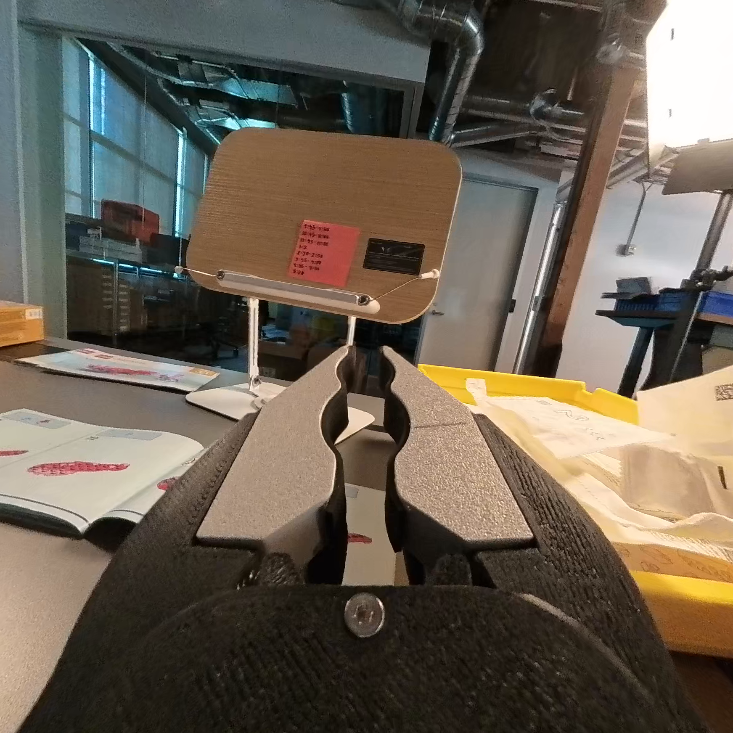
<question>What's the distance to the yellow bin @ <532, 380> from the camera position, in millimeters?</question>
<answer>423 mm</answer>
<question>What's the distance to the wooden book stand @ <331, 225> from the camera position, in millimeters?</question>
<answer>441 mm</answer>
<question>What's the distance to the point at <532, 121> from the camera position, in millimeters?</question>
<answer>3027 mm</answer>
<question>What's the distance to the point at <587, 160> from the camera position, in millimeters?</question>
<answer>2514 mm</answer>
